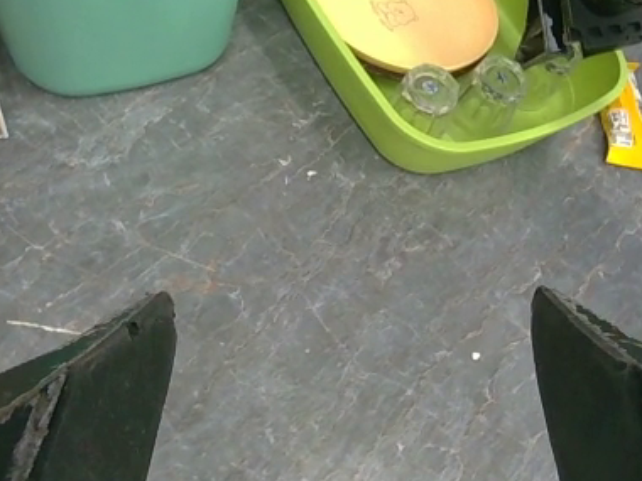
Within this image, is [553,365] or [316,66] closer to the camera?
[553,365]

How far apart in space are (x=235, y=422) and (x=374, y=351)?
11.6 centimetres

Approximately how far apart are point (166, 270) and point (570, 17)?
0.38 meters

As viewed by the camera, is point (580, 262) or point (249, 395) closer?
point (249, 395)

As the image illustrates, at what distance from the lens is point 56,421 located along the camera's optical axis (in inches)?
3.70

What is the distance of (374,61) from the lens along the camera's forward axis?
59.2 cm

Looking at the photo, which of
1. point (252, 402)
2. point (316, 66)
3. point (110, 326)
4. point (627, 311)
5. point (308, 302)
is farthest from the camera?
point (316, 66)

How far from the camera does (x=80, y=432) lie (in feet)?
0.33

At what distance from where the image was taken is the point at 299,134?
584mm

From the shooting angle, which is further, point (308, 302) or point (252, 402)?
point (308, 302)

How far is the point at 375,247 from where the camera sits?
1.802ft

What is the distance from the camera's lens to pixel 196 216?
0.53m

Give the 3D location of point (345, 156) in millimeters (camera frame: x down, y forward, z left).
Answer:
(-75, 584, -22)

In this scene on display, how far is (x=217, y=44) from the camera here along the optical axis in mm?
568

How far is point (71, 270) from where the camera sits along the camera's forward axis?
1.594 ft

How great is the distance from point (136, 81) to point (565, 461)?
19.77 inches

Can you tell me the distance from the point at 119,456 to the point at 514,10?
69.7cm

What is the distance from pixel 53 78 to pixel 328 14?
254mm

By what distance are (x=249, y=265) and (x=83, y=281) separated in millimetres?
119

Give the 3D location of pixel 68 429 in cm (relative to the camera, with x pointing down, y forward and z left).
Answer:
(2.7, 9.8, 3.6)

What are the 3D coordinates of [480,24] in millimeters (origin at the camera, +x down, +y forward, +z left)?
(-218, 651, -161)

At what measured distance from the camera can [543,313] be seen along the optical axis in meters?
0.14

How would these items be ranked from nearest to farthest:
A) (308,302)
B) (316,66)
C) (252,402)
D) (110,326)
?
(110,326) < (252,402) < (308,302) < (316,66)
